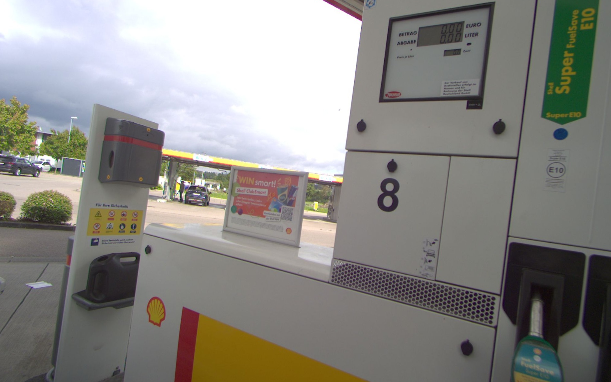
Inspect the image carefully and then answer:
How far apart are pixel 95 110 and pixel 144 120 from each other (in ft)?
0.96

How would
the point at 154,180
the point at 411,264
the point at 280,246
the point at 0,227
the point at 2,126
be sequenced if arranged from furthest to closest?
the point at 2,126, the point at 280,246, the point at 411,264, the point at 0,227, the point at 154,180

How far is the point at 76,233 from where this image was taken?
7669 millimetres

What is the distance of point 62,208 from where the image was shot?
8.12 m

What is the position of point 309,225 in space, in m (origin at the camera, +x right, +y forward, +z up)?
(0.31, 22.19, -2.34)

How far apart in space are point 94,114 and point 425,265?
1026 centimetres

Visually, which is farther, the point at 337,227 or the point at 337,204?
the point at 337,204

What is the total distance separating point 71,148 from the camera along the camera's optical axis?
4558cm

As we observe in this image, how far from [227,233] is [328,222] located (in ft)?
46.9

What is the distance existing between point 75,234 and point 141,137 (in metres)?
7.27

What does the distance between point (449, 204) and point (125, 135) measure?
28406mm

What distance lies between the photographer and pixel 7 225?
291 inches

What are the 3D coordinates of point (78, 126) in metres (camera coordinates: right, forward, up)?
(-34.61, 48.90, 9.41)

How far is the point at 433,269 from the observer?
10.4 m

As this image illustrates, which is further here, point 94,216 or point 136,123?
point 94,216

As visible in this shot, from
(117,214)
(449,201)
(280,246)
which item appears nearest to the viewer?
(280,246)

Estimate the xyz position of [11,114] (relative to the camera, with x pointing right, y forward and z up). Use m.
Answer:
(-30.19, 33.01, 7.59)

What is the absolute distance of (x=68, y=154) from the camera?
45.4 metres

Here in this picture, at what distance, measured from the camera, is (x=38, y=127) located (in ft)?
115

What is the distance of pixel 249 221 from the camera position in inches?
737

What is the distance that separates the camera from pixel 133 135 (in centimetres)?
173

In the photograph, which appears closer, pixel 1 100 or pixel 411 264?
pixel 411 264

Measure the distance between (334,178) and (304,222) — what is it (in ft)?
14.7
